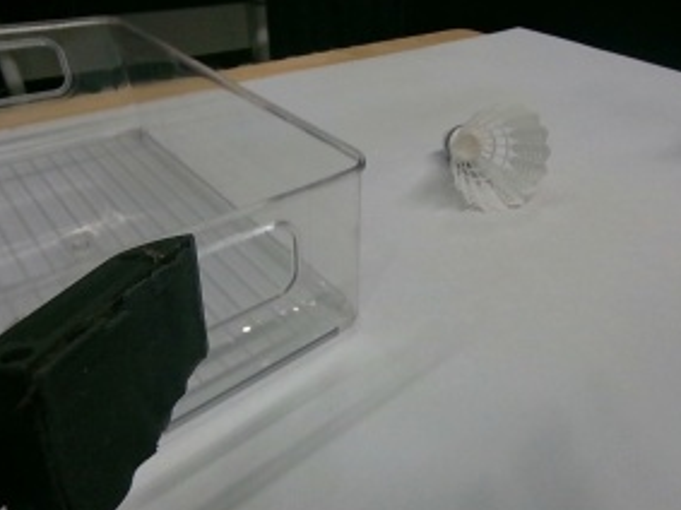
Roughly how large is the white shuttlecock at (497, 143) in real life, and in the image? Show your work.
True span ≈ 6.2 cm
Edges: (488, 108), (513, 206)
Apparent span = √((513 − 488)² + (206 − 108)²) = 101 px
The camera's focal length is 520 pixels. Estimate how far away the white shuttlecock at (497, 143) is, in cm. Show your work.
Distance = focal length × true span ÷ apparent span = 520 × 6.2 ÷ 101 = 31.9 cm
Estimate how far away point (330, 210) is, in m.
0.184
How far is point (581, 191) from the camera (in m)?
0.343
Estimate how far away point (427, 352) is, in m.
0.219
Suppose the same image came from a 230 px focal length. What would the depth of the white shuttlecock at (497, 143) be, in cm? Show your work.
Distance = focal length × true span ÷ apparent span = 230 × 6.2 ÷ 101 = 14.1 cm
